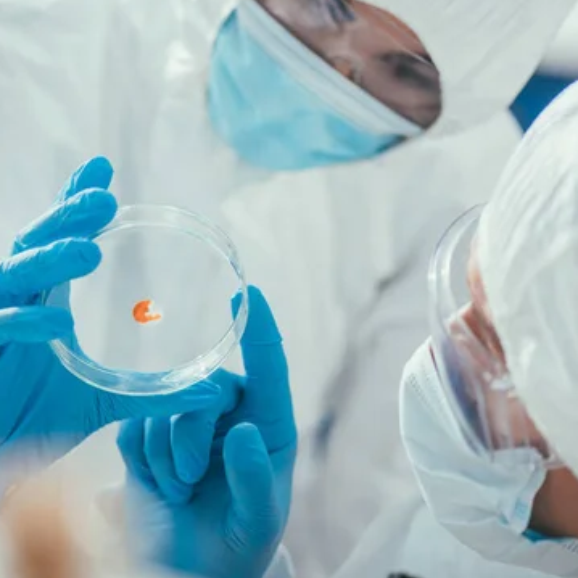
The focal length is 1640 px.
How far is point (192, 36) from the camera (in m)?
0.85
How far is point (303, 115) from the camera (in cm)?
80.7
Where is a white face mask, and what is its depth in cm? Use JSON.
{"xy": [483, 485], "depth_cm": 67.3}
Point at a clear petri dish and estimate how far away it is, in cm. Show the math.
Pixel: (153, 303)
Opposite edges: (87, 382), (218, 227)
Span in the image = √((218 − 87)² + (382 − 227)²) = 203 px
Real span ≈ 9.8 cm
Depth = focal length × real span / span in the image = 1640 × 9.8 / 203 = 79.2 cm
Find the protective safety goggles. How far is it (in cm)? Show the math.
Pixel: (474, 355)
Opposite edges: (441, 239), (503, 448)
Span in the image = √((503 − 441)² + (448 − 239)²) = 218 px
Real span ≈ 8.7 cm
Depth = focal length × real span / span in the image = 1640 × 8.7 / 218 = 65.4 cm
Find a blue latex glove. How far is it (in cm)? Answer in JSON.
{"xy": [29, 371], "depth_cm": 71.0}
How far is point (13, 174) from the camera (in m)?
0.82
